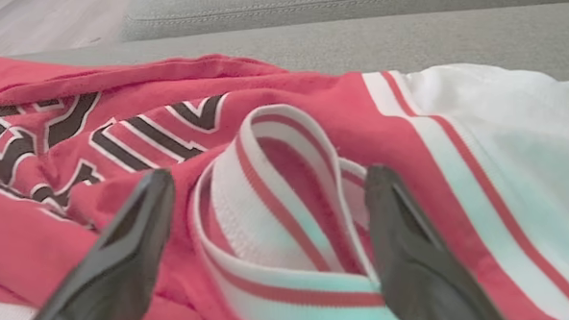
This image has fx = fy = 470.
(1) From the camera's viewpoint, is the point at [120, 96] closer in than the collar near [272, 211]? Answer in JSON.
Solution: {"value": false}
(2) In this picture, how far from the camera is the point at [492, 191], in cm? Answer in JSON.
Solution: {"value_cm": 15.9}
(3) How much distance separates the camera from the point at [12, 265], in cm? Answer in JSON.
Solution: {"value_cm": 16.3}
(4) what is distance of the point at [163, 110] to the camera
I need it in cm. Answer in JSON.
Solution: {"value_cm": 21.0}
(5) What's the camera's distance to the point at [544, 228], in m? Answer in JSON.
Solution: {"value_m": 0.153}
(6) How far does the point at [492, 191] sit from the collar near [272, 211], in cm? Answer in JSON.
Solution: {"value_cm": 7.5}
